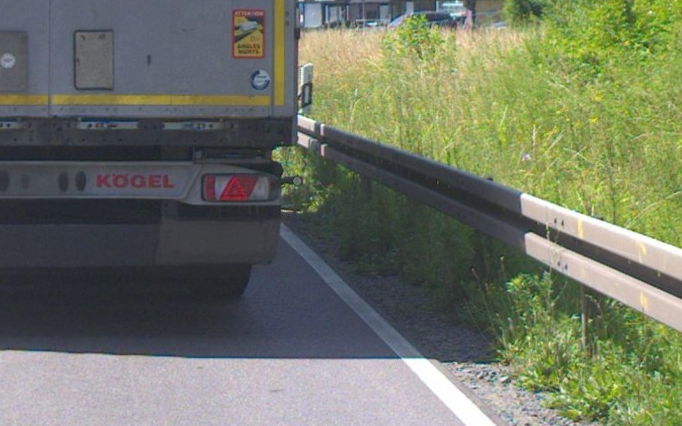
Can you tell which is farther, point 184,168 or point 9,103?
point 184,168

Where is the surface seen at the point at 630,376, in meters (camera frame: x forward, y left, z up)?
(12.85, -1.21, -0.68)

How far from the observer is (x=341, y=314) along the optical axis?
1750 cm

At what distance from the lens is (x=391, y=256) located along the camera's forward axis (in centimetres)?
2168

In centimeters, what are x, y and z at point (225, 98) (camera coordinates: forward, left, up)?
(1525, 58, 57)

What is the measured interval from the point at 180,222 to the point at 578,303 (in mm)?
2601

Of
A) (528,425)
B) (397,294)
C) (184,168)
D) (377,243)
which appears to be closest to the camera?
(528,425)

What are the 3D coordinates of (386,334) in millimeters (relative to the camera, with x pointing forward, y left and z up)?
(16325, -243, -640)

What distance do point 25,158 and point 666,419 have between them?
7815mm

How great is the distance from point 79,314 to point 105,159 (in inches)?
65.3

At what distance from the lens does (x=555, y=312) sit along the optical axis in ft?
45.8

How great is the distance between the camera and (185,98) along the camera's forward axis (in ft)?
49.8

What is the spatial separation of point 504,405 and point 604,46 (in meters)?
27.2

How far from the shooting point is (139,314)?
1733 cm

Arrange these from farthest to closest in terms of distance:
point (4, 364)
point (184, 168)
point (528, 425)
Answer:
point (184, 168) → point (4, 364) → point (528, 425)

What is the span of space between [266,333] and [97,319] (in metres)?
1.59

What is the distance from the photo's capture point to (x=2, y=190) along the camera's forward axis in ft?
50.2

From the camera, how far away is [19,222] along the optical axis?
628 inches

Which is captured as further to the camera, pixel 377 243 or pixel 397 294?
pixel 377 243

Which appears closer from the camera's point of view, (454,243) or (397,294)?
(397,294)

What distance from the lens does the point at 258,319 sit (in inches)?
668

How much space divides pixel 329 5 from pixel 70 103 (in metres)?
1.38

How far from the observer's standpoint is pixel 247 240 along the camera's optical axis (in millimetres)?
15330
